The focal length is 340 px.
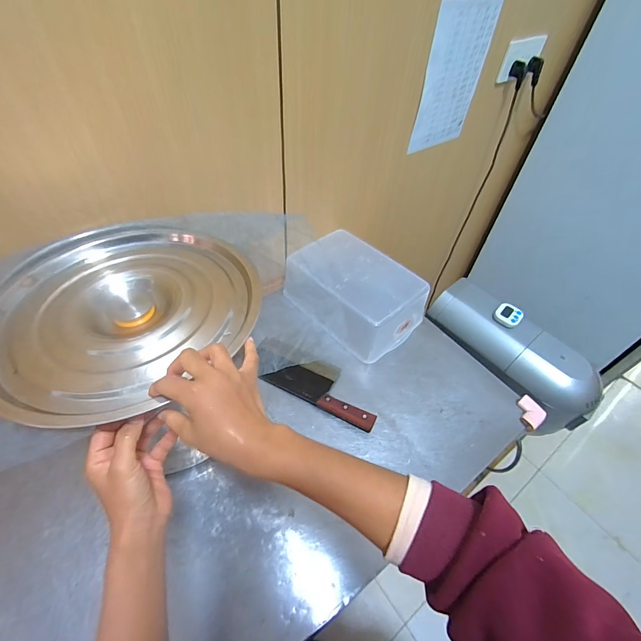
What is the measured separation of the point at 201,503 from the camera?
1.820 feet

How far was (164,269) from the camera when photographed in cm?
46.5

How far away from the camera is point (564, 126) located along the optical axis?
1400 mm

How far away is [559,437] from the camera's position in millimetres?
1358

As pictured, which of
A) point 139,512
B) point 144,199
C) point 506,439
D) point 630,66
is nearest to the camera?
point 139,512

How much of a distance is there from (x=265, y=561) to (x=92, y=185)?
0.62 metres

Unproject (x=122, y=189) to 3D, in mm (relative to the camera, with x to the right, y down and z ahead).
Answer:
(-311, -205, 535)

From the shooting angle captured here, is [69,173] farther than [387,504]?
Yes

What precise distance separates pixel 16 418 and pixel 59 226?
1.035 feet

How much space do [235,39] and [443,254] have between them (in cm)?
103.0

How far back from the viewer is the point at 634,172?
1.16 m

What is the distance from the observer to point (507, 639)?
0.21m

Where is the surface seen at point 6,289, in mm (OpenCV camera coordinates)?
(-395, -39, 429)

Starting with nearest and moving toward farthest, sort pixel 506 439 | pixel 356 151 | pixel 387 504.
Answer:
pixel 387 504 < pixel 506 439 < pixel 356 151

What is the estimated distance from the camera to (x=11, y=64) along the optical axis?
0.38 metres

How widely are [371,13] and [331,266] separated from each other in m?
0.45

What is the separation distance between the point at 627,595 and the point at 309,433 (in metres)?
1.42

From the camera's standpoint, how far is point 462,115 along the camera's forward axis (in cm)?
88.7

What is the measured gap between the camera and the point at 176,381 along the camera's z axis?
301 mm

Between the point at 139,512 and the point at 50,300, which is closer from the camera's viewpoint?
the point at 139,512

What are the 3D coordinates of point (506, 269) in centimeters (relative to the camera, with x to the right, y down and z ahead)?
(87.2, -23.7, 159.7)

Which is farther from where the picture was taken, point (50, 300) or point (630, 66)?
point (630, 66)

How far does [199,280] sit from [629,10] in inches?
66.52
